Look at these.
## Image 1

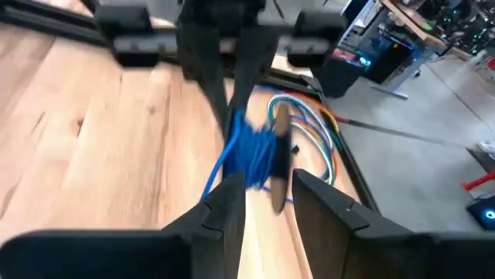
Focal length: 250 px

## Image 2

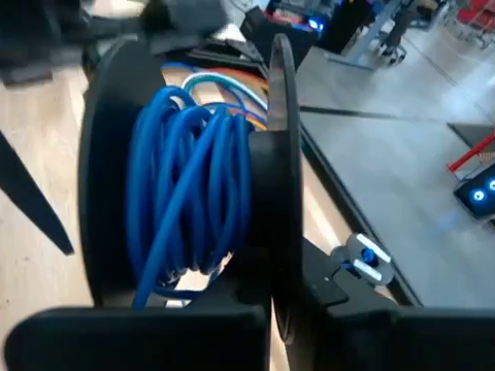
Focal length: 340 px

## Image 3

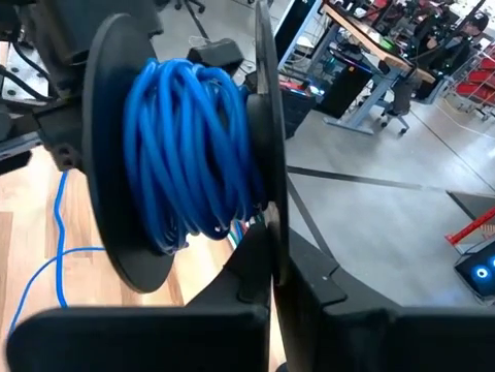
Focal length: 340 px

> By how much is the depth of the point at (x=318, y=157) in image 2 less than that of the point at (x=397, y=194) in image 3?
2224 millimeters
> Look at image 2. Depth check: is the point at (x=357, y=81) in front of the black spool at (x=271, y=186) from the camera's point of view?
no
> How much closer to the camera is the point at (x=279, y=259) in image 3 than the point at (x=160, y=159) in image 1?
330 millimeters
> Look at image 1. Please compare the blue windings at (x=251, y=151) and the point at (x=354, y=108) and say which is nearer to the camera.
the blue windings at (x=251, y=151)
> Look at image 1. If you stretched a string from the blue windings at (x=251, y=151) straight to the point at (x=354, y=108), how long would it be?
roughly 2621 millimeters
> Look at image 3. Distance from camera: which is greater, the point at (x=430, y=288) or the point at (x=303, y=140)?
the point at (x=303, y=140)
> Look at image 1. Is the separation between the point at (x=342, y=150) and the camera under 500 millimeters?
no
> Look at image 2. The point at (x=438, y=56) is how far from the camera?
roughly 4747 millimeters
